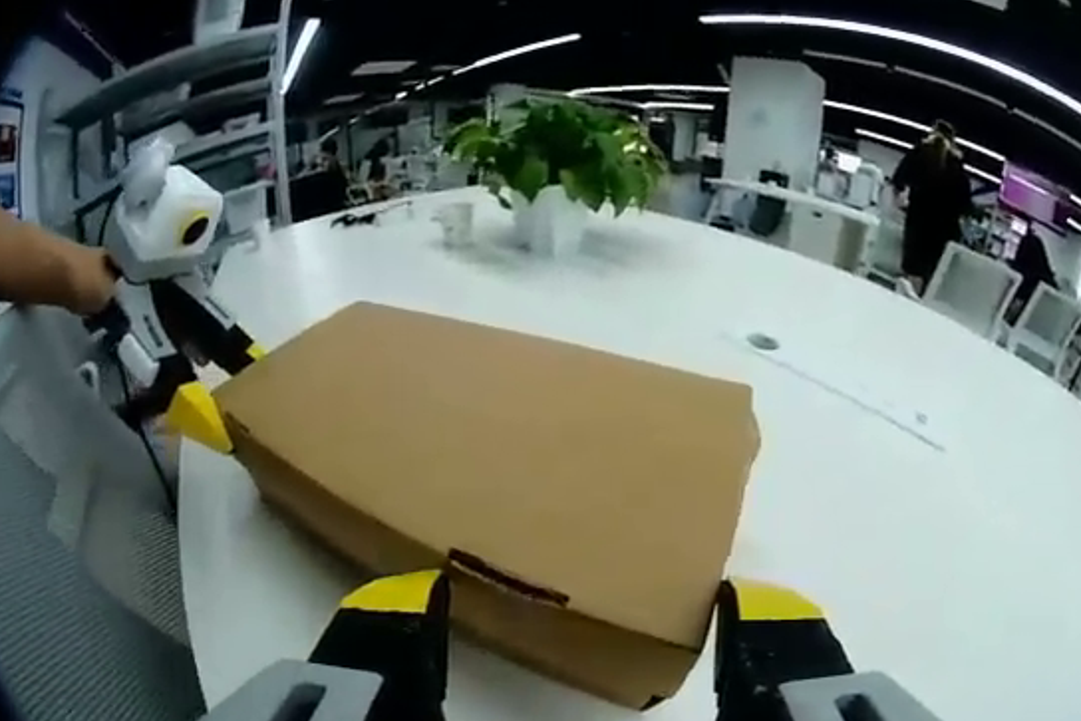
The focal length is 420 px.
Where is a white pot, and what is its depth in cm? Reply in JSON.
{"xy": [551, 221], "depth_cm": 70.4}
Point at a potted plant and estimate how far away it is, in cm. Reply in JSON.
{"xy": [569, 159], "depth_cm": 61.5}
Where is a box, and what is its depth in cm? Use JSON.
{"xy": [569, 477], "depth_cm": 14.0}
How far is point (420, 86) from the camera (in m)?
5.00
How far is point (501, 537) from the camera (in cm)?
11.8
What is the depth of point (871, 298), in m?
0.68
